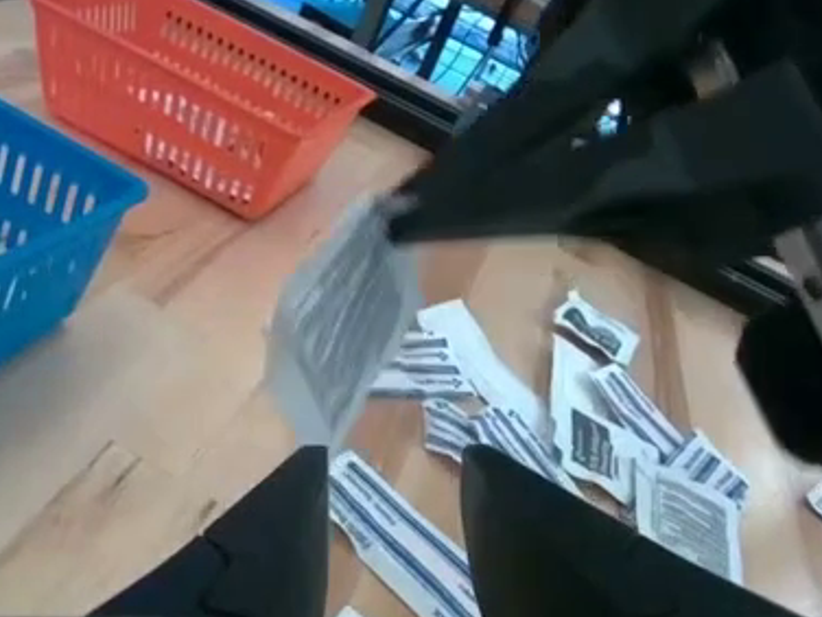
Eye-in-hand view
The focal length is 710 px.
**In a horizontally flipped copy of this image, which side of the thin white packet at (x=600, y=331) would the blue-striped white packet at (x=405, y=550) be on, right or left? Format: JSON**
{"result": "right"}

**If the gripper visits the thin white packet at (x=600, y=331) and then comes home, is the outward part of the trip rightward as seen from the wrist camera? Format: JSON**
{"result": "yes"}

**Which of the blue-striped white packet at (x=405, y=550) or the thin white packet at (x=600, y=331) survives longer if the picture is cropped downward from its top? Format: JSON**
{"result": "the blue-striped white packet"}

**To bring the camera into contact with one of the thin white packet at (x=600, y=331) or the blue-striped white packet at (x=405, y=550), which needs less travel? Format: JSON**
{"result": "the blue-striped white packet"}

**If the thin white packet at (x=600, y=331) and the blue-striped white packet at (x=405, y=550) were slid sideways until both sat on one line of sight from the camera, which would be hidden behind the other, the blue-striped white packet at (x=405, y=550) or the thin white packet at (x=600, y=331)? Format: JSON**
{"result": "the thin white packet"}

